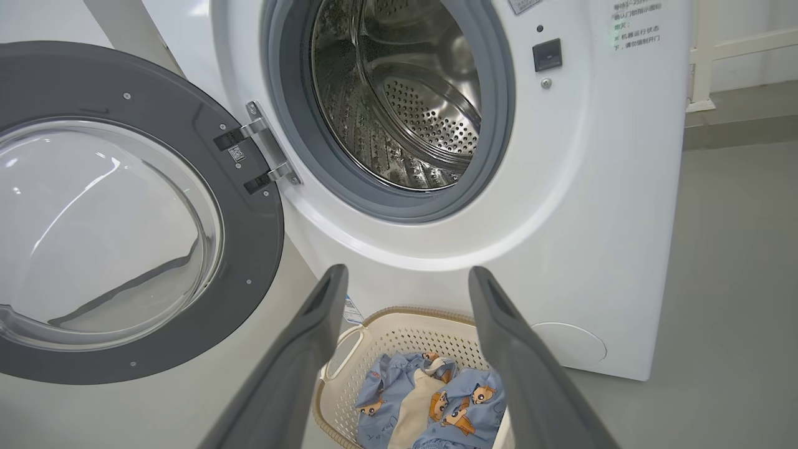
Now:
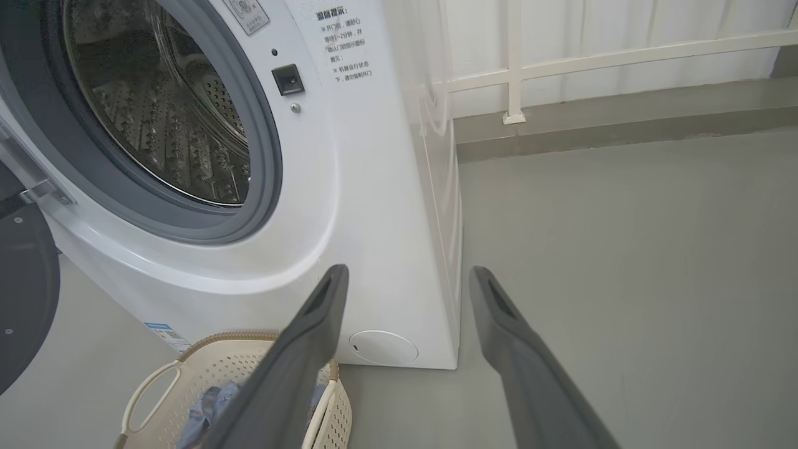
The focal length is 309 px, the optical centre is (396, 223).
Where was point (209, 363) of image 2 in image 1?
[384, 332]
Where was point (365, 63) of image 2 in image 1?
[655, 28]
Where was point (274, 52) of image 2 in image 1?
[539, 28]
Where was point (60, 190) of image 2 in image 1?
[294, 172]
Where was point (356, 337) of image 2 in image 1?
[536, 328]
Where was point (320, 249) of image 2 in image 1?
[529, 230]
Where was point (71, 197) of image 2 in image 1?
[300, 179]
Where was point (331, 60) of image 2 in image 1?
[615, 27]
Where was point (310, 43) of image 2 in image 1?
[593, 13]
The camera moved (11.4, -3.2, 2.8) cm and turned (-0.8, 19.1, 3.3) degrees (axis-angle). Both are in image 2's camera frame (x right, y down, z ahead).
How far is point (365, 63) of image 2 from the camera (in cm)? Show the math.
Match in image 1: (655, 28)
Lens distortion: too large to triangulate
Depth ≈ 21.3 cm
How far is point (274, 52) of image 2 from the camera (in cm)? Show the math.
Match in image 1: (539, 28)
Lens distortion: small
Without the rotation = (539, 28) rotated by (0.8, -19.1, -3.3) degrees = (417, 34)
Shift in x = 417 − 274 = 143 px
Pixels from centre = 417 − 396 = 21 px
Depth = (focal length × move right − pixels from centre × move ahead) ÷ shift = (309 × 11.4 − 21 × 2.8) ÷ 143 = (3522.6 − 58.8) ÷ 143 = 3463.8 ÷ 143 = 24.2 cm
